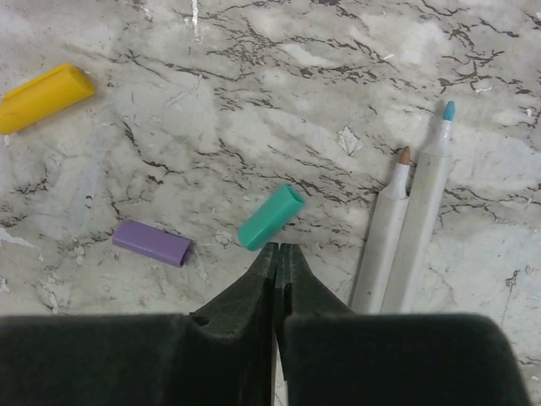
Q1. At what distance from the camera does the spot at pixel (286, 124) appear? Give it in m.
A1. 0.148 m

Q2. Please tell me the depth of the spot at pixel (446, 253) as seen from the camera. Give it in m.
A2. 0.157 m

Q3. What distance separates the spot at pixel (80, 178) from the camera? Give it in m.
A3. 0.163 m

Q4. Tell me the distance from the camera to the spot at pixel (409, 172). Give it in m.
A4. 0.149 m

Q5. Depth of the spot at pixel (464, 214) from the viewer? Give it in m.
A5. 0.151 m

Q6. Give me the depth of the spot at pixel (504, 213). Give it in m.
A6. 0.150 m

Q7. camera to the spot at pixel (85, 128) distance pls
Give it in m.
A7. 0.156 m

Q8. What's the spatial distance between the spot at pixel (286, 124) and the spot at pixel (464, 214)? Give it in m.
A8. 0.085 m

